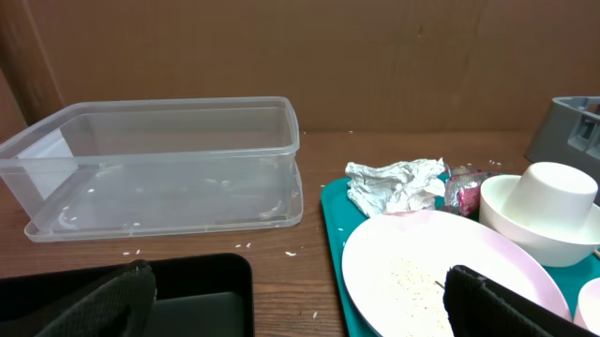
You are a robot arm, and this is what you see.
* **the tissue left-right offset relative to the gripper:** Right by 11.7 cm.
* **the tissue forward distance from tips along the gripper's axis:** 24.4 cm.
